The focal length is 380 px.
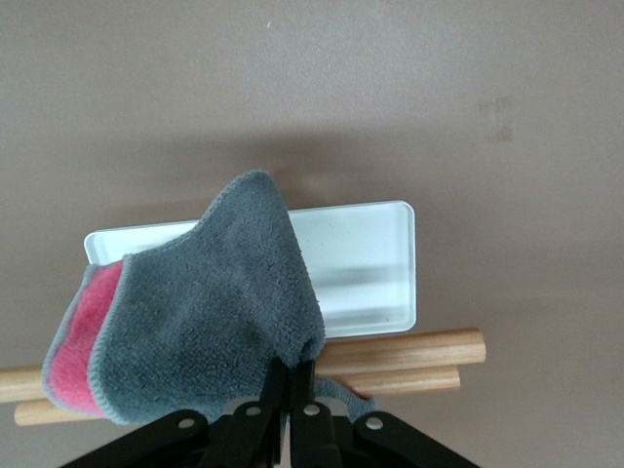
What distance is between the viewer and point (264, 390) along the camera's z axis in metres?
0.134

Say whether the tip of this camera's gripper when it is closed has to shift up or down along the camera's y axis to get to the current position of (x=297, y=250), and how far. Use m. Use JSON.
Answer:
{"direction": "up", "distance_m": 0.057}

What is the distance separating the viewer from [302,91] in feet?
0.814

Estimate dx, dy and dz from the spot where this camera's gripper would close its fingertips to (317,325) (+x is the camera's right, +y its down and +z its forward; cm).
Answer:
(1.1, -2.6, -0.5)

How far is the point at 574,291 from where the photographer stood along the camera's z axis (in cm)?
29.7

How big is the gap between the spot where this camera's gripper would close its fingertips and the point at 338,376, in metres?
0.022

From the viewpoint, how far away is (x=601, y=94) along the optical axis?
24.9 cm

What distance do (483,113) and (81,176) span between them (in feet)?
0.926

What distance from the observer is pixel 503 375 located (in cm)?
32.3

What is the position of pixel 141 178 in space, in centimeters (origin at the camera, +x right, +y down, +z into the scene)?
(-12.3, -4.2, 26.6)

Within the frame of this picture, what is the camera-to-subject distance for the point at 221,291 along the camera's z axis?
0.579 feet

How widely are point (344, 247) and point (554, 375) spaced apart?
219 millimetres

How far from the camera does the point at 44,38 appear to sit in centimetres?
23.7

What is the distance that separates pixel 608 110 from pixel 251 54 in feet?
0.793

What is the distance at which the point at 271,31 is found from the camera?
0.776 ft

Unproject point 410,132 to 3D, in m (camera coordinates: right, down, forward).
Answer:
(0.065, -0.072, 0.257)

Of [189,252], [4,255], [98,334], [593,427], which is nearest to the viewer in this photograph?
[98,334]

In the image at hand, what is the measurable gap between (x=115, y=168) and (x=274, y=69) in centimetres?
13.0

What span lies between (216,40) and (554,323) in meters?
0.330

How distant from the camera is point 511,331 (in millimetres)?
308

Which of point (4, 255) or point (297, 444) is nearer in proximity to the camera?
point (297, 444)

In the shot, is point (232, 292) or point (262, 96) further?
point (262, 96)

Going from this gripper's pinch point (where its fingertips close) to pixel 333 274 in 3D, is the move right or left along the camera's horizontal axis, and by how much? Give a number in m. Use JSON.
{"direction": "right", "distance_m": 0.025}

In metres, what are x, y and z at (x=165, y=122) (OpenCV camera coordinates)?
(-0.101, -0.078, 0.254)

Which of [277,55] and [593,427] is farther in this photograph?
[593,427]

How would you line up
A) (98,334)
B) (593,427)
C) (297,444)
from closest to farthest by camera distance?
(297,444), (98,334), (593,427)
